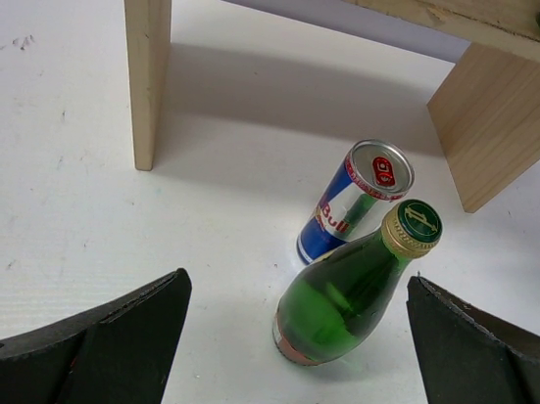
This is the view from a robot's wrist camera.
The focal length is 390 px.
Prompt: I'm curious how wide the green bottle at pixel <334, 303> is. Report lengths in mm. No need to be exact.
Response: It measures about 47 mm.

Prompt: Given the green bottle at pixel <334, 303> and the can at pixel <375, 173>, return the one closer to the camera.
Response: Going with the green bottle.

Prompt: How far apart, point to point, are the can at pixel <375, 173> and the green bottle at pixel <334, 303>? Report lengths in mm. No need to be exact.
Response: I'd say 99 mm.

